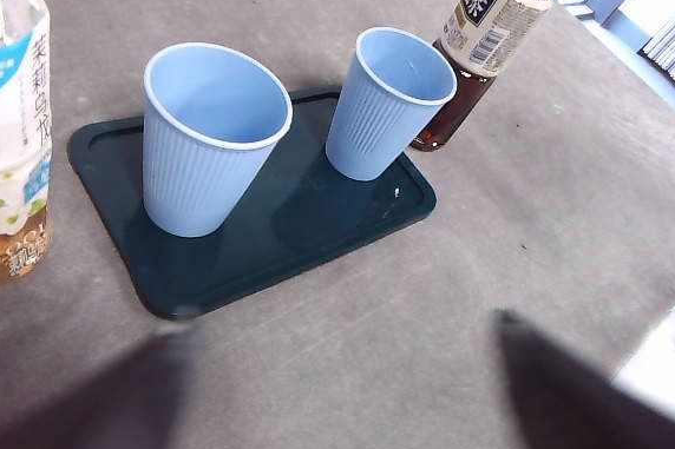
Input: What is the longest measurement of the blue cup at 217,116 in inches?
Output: Roughly 4.6 in.
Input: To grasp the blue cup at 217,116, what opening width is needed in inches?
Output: Roughly 2.9 in.
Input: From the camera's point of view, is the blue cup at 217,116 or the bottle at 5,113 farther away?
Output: The blue cup.
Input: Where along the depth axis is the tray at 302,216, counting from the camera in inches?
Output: Roughly 16.2 in.
